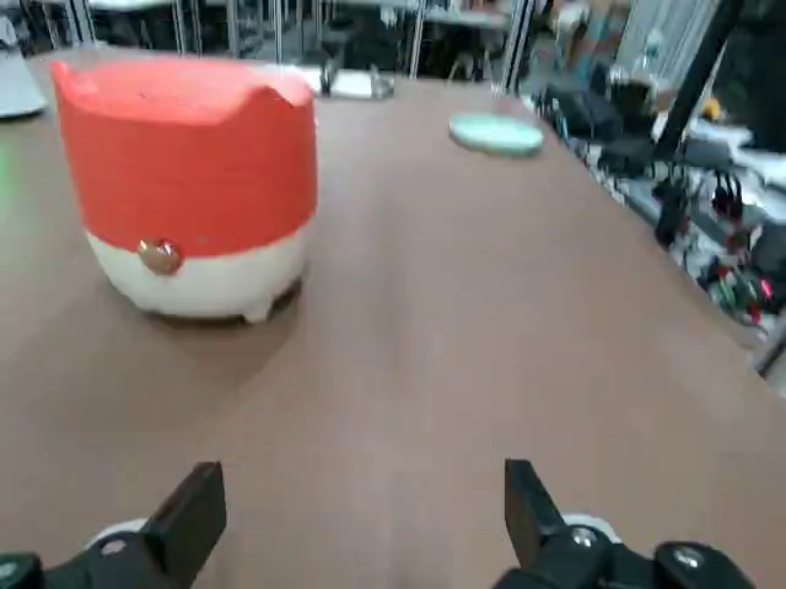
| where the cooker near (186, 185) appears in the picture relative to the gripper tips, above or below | Above. |
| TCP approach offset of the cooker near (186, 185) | 159 millimetres. |
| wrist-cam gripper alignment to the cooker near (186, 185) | Left 125 millimetres; up 108 millimetres. |
